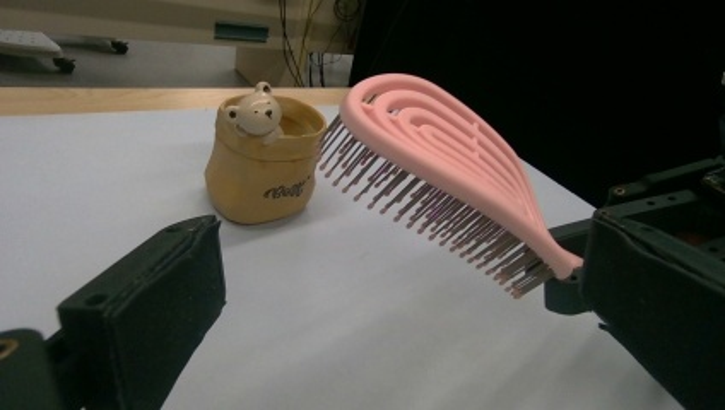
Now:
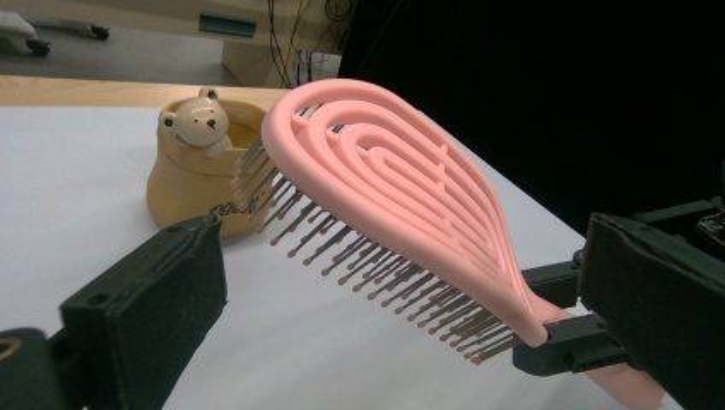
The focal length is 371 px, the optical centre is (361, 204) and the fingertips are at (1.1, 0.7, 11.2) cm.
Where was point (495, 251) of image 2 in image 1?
[523, 206]
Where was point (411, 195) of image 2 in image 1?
[457, 159]
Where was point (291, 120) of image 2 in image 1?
[361, 106]
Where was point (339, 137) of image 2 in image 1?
[397, 118]
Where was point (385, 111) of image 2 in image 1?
[427, 98]
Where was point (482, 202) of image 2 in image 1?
[509, 167]
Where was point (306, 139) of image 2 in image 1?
[376, 120]
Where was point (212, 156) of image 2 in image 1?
[268, 143]
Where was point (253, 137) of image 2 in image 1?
[295, 128]
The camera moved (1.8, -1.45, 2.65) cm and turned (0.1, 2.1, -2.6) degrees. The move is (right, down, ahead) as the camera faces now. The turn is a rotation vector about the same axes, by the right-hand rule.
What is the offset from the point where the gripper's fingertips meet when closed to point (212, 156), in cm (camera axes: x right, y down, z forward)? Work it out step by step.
Match in image 1: (268, 143)
Lens distortion: small
Without the rotation = (268, 143) rotated by (-0.1, -2.1, 2.6) degrees = (256, 139)
Disparity in x = 256 − 212 = 44 px
Pixels from centre = 256 − 361 = -105 px
Depth = (focal length × move right − pixels from centre × move ahead) ÷ disparity = (371 × 1.8 − (-105) × 2.65) ÷ 44 = (667.8 − (-278.25)) ÷ 44 = 946.05 ÷ 44 = 21.5 cm
Right of the camera = (x − centre x) × depth ÷ focal length = (212 − 361) × 21.5 ÷ 371 = -8.6 cm
Down from the camera = (y − centre y) × depth ÷ focal length = (156 − 204) × 21.5 ÷ 371 = -2.8 cm
Offset = (right, down, depth) − fingertips = (-8.6, -2.8, 21.5) − (1.1, 0.7, 11.2) = (-9.7, -3.5, 10.3) cm
Between the fingers? no
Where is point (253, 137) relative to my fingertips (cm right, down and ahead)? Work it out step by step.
Match in image 1: (295, 128)
Lens distortion: small
Without the rotation = (295, 128) rotated by (-0.1, -2.1, 2.6) degrees = (284, 125)
Disparity in x = 284 − 253 = 31 px
Pixels from centre = 284 − 361 = -77 px
Depth = (focal length × move right − pixels from centre × move ahead) ÷ disparity = (371 × 1.8 − (-77) × 2.65) ÷ 31 = (667.8 − (-204.05)) ÷ 31 = 871.85 ÷ 31 = 28.1 cm
Right of the camera = (x − centre x) × depth ÷ focal length = (253 − 361) × 28.1 ÷ 371 = -8.2 cm
Down from the camera = (y − centre y) × depth ÷ focal length = (137 − 204) × 28.1 ÷ 371 = -5.1 cm
Offset = (right, down, depth) − fingertips = (-8.2, -5.1, 28.1) − (1.1, 0.7, 11.2) = (-9.3, -5.8, 16.9) cm
Between the fingers? no
